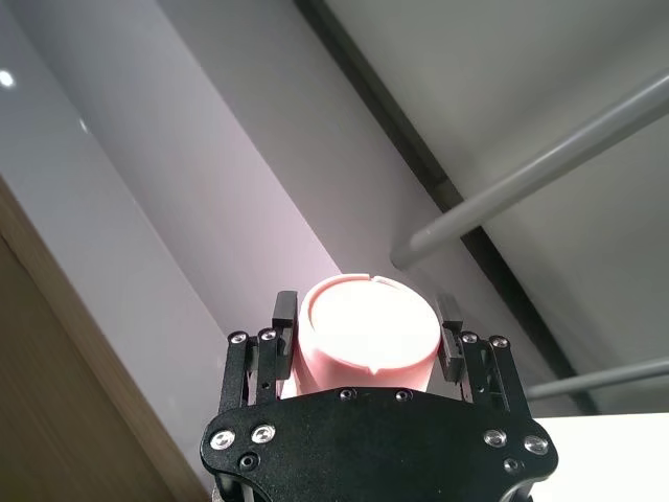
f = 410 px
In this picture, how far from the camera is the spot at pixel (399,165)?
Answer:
96.3 centimetres
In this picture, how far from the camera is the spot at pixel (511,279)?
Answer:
94.8 centimetres
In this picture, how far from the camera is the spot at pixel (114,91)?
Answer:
96.3 centimetres
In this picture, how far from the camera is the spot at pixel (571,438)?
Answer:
40.8 centimetres
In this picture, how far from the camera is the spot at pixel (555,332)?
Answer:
91.2 centimetres
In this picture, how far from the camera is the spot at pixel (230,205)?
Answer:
83.7 centimetres
